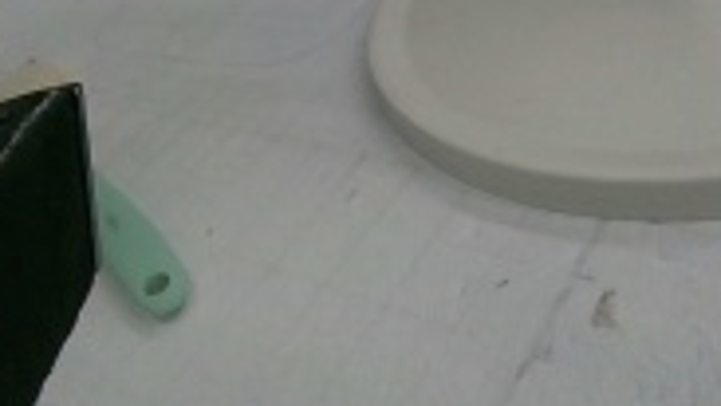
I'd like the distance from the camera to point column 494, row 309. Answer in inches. 8.0 in.
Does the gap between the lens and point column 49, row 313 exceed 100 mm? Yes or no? No.
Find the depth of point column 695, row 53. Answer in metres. 0.230 m.
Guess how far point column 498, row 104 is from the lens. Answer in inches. 9.5 in.
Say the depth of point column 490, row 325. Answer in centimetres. 20.1 cm.
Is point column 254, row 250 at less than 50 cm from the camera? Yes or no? Yes.
